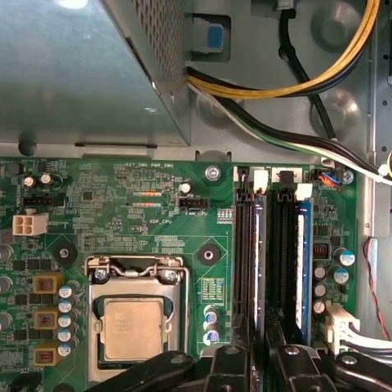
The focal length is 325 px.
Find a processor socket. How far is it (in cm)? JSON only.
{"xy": [134, 327], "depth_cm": 16.5}
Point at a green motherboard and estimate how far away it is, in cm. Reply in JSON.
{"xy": [122, 204], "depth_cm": 17.0}
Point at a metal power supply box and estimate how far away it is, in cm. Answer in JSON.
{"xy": [66, 73], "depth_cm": 7.3}
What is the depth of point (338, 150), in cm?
17.0
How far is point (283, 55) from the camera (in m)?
0.19
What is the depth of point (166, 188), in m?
0.17
